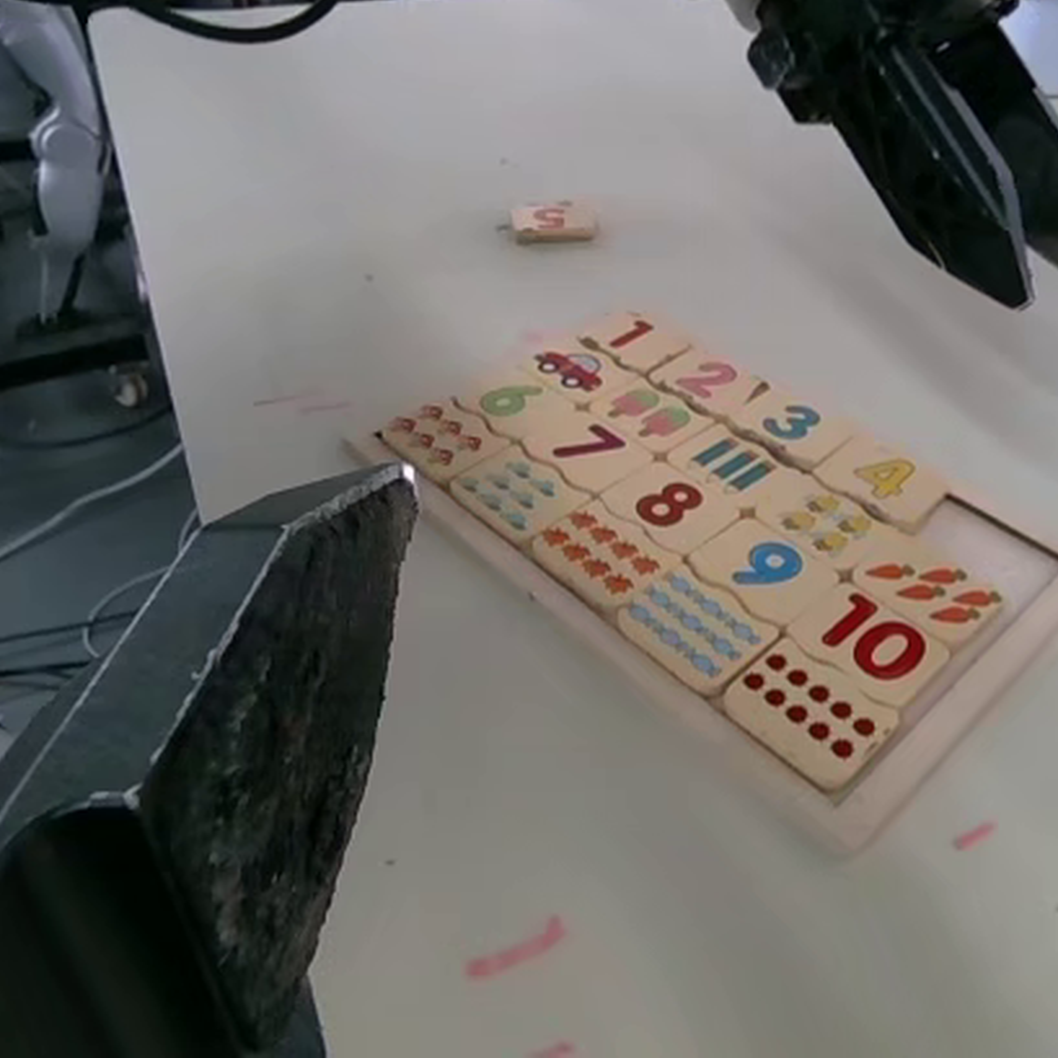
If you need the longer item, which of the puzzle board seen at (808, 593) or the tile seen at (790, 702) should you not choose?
the tile

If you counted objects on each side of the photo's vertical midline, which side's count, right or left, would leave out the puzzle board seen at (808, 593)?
left

